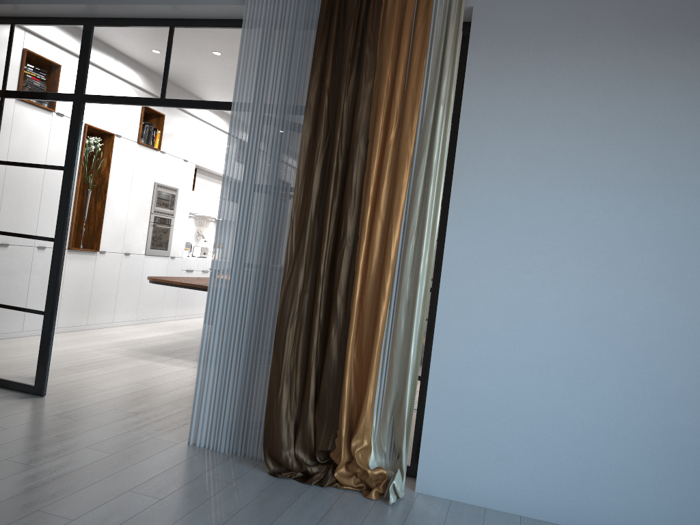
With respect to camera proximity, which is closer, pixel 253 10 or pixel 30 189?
pixel 253 10

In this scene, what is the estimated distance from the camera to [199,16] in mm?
4044

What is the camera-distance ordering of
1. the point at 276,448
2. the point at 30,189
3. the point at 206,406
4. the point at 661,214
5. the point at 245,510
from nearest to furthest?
the point at 245,510 → the point at 661,214 → the point at 276,448 → the point at 206,406 → the point at 30,189

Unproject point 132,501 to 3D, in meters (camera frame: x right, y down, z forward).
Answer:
(-0.99, 1.16, 2.76)

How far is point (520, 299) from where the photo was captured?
322cm

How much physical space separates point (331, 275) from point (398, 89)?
110 centimetres

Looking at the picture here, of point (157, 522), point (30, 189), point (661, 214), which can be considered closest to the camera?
point (157, 522)

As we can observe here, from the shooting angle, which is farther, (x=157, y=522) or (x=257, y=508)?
(x=257, y=508)

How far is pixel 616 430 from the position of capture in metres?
3.06

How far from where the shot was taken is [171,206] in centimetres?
871

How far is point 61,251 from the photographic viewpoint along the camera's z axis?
426 cm

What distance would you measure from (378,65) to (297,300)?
140 centimetres

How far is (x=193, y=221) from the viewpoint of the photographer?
34.0 feet

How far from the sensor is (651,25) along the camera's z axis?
3.13m

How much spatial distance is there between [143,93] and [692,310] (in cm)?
361

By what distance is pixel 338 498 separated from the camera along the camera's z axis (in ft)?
10.1

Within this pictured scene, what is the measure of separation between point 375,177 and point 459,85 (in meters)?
0.78

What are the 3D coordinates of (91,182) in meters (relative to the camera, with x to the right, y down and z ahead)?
(-3.09, -0.76, 7.23)

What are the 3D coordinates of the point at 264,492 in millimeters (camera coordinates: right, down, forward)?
(-431, 1235, 3045)

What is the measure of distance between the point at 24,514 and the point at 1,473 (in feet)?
1.60

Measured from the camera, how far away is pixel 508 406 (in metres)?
3.21

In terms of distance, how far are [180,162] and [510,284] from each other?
6654mm

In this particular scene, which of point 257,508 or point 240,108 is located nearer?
point 257,508
